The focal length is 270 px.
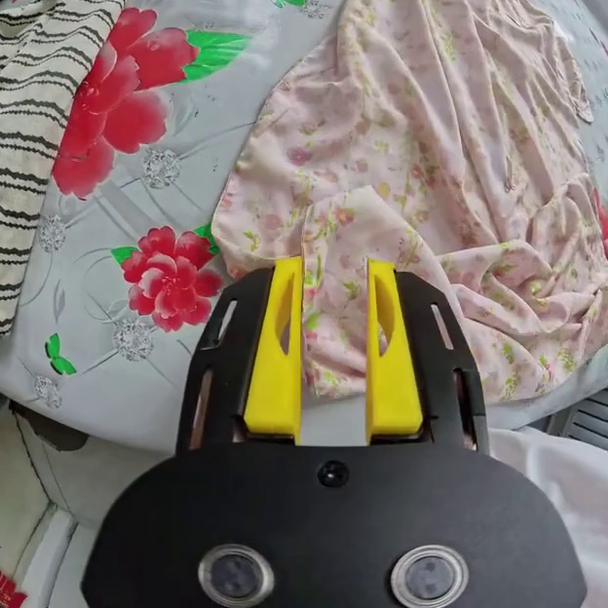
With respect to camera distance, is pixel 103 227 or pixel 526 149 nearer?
pixel 103 227

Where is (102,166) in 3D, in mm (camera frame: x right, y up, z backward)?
(-160, 98, -164)

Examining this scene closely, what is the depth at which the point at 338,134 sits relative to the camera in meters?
0.194

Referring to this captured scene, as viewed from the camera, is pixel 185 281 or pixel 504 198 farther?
pixel 504 198

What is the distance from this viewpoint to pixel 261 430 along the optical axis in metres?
0.068

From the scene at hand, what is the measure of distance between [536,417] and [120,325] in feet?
1.682

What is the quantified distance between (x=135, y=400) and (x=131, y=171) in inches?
6.82

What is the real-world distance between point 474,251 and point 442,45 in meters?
0.253

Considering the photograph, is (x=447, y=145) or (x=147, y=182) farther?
(x=447, y=145)

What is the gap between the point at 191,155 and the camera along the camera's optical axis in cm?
17.7

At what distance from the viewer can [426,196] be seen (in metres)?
0.217

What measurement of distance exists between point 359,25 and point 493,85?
7.36 inches

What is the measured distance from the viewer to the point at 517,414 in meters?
0.281

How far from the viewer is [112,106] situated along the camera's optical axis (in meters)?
0.154

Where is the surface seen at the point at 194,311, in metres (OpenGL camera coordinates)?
(-0.080, -0.007, -0.194)

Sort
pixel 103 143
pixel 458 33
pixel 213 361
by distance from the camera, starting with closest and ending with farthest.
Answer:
pixel 213 361 < pixel 103 143 < pixel 458 33

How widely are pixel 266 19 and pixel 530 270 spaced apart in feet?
1.268

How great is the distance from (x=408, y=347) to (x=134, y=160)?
21.9cm

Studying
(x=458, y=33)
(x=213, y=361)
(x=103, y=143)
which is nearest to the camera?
(x=213, y=361)

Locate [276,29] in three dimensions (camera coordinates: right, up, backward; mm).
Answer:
(-34, 241, -166)

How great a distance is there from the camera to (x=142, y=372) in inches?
7.43

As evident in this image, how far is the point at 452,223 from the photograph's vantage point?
22.6 centimetres

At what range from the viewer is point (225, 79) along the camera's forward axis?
0.553 feet
